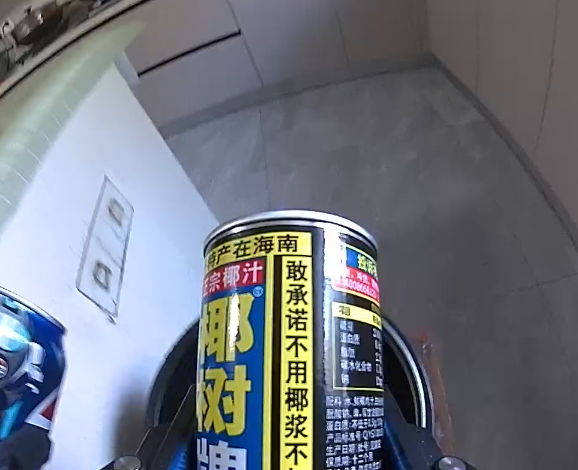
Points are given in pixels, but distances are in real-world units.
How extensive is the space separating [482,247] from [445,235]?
0.12 metres

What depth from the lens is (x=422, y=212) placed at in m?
1.15

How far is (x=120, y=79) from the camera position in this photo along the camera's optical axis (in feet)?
1.90

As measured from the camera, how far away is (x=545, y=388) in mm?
716

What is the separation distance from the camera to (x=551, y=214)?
3.314 feet

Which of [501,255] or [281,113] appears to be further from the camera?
[281,113]

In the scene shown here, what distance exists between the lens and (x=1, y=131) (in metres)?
0.33

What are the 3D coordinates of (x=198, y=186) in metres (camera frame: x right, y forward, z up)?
(-0.385, 1.549, 0.213)

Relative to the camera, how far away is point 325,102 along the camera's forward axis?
1.69 meters

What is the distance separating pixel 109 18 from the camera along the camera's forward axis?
1308mm

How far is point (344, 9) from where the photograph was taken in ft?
4.75

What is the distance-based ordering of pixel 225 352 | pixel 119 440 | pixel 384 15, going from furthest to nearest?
pixel 384 15 → pixel 119 440 → pixel 225 352

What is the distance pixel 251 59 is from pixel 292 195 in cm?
78.1

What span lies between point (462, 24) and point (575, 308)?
1.11 metres

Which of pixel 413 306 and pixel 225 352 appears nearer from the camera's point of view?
pixel 225 352

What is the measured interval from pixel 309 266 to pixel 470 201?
1.21 metres

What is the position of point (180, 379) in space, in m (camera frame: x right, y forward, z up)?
(-0.101, 0.312, -0.130)
